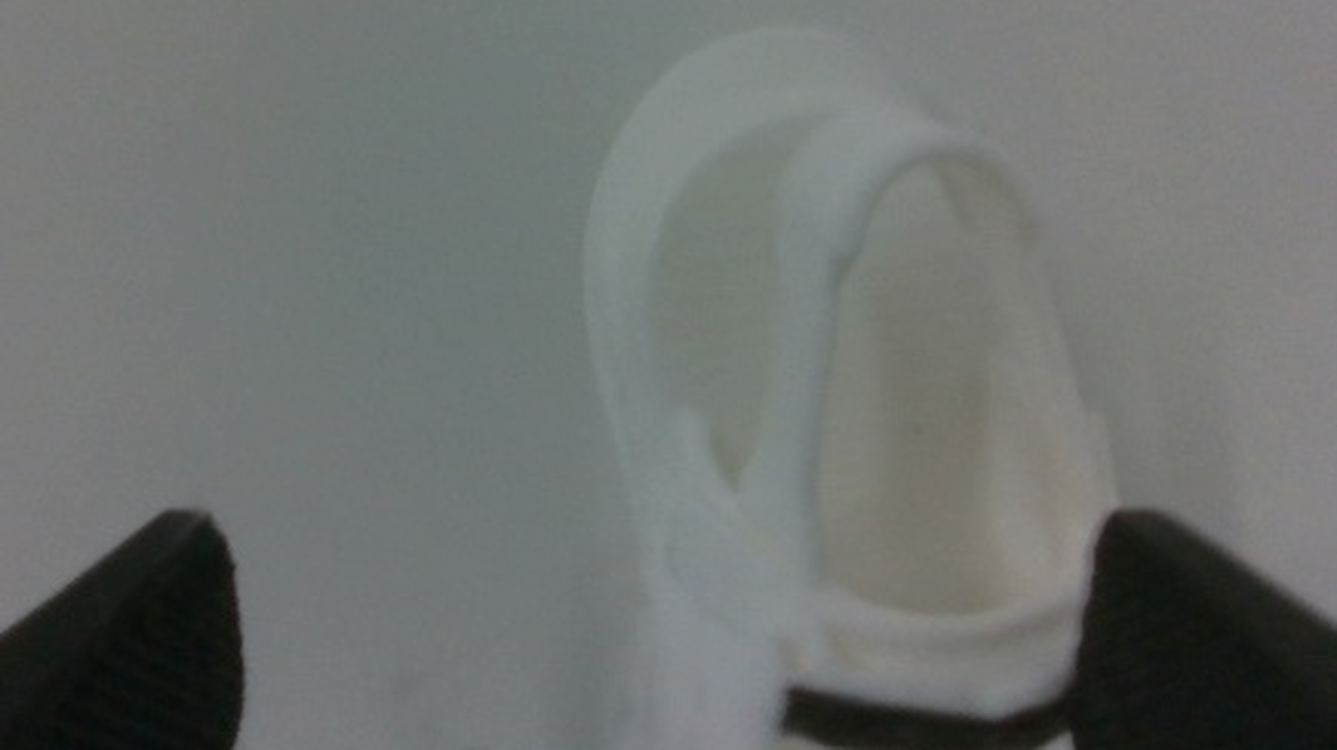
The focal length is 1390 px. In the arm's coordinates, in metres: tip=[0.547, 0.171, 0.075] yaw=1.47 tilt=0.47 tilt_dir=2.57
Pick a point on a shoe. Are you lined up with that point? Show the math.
Shoe: pixel (849, 391)
Going straight down, the gripper lands at: (537, 513)
Gap right in the picture ≈ 0.041 m
Gap up in the picture ≈ 0.016 m
Picture right, in the arm's axes = (cos(yaw), sin(yaw)) = (cos(1.47), sin(1.47)) = (0.101, 0.995)
Picture up, in the arm's axes = (-sin(yaw), cos(yaw)) = (-0.995, 0.101)
Move = gap right · picture right + gap up · picture up = 0.041 · (0.101, 0.995) + 0.016 · (-0.995, 0.101) = (-0.012, 0.042) m
New position = tip + move = (0.547, 0.171) + (-0.012, 0.042) = (0.535, 0.213) m
Distance to move = √((-0.012)² + 0.042²) = 0.044 m
Lined up (within 0.02 m)? 0.044 ≥ 0.02, so no
